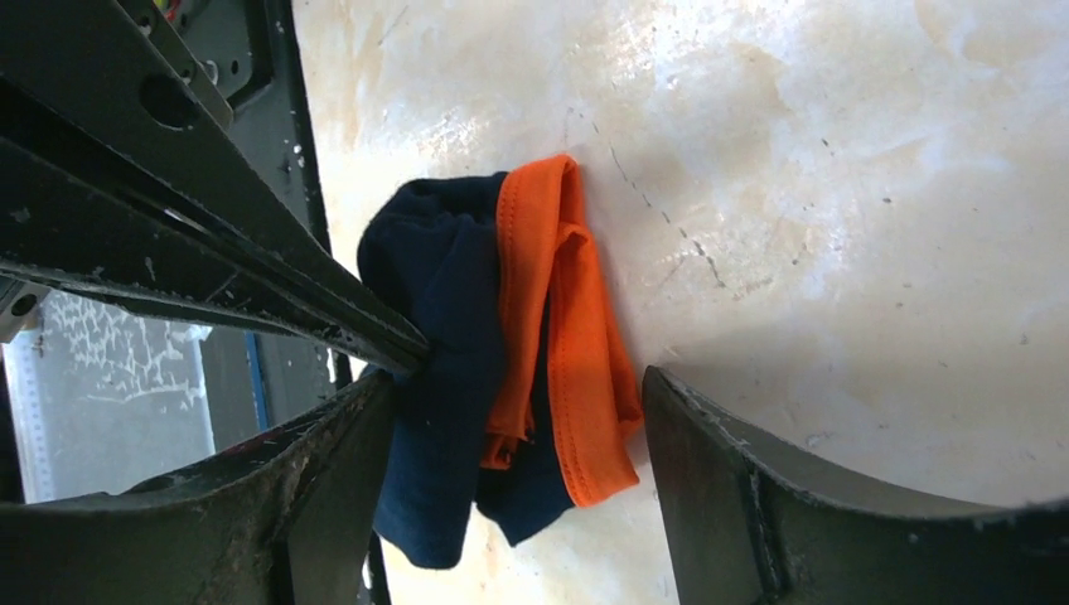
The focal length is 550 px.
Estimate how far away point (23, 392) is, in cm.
52.8
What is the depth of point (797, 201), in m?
0.127
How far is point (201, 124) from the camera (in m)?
0.095
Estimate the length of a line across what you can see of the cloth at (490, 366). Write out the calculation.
True size ≈ 10.8 cm
Opposite edges: (458, 179), (520, 541)
Size in the image = √((520 - 458)² + (541 - 179)²) = 367 px
